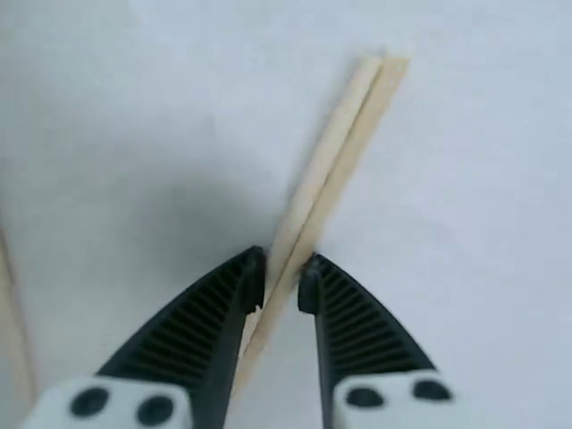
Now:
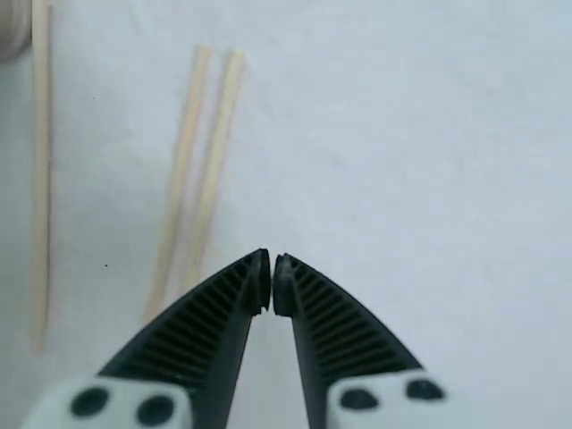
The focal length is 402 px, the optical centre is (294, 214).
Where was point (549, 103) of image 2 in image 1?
out of view
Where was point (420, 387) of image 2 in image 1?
on the gripper
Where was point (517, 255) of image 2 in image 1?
out of view
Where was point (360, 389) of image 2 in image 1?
on the gripper
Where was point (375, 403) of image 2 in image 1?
on the gripper
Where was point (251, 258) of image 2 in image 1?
on the gripper
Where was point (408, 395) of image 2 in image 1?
on the gripper
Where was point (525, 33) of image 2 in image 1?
out of view
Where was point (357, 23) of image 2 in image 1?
out of view
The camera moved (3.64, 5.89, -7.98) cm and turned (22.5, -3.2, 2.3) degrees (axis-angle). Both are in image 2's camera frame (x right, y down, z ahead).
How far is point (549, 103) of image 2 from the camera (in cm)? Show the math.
Match in image 1: out of view, so can't triangulate
Depth by eye: about 16.0 cm
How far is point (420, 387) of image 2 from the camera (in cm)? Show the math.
Match in image 1: it moves with the camera, so can't triangulate
Depth by eye: about 7.7 cm
